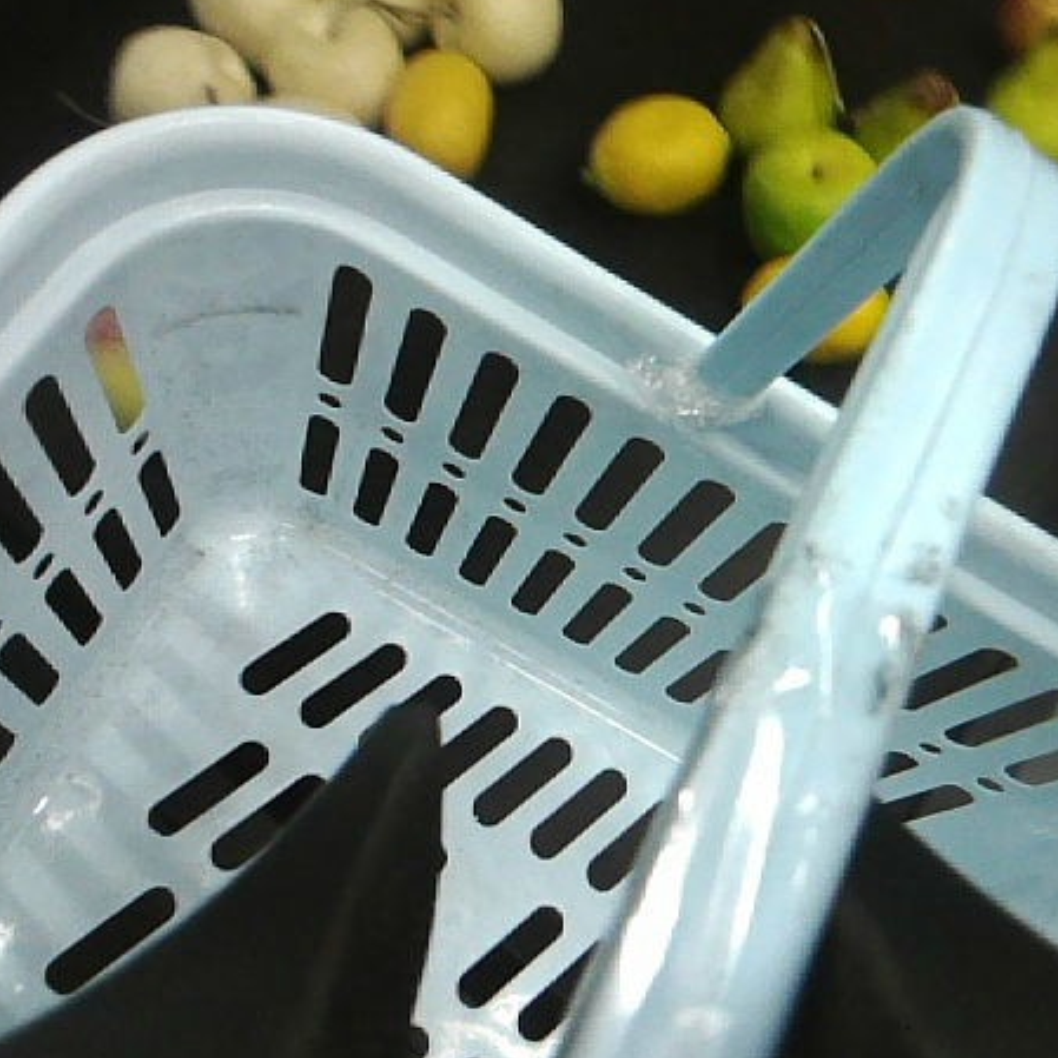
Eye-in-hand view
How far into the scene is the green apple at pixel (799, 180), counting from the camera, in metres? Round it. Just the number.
0.64
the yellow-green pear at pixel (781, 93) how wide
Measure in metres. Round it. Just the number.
0.07
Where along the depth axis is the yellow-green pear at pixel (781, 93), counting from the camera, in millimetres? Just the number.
674
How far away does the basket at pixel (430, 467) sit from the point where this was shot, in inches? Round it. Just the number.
11
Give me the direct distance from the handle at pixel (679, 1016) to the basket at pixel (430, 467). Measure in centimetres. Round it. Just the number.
23
